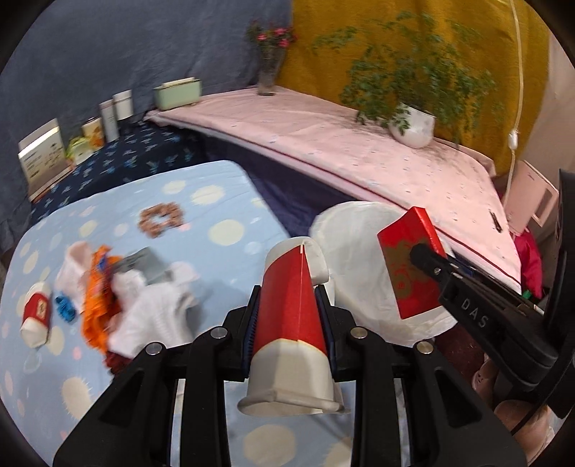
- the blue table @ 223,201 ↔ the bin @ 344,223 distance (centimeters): 21.5
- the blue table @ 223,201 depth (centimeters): 36.5
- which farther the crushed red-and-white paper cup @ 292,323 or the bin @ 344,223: bin
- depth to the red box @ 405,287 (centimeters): 17.0
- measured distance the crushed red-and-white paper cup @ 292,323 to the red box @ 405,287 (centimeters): 13.8
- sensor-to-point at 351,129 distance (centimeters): 64.4
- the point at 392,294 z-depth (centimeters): 43.1
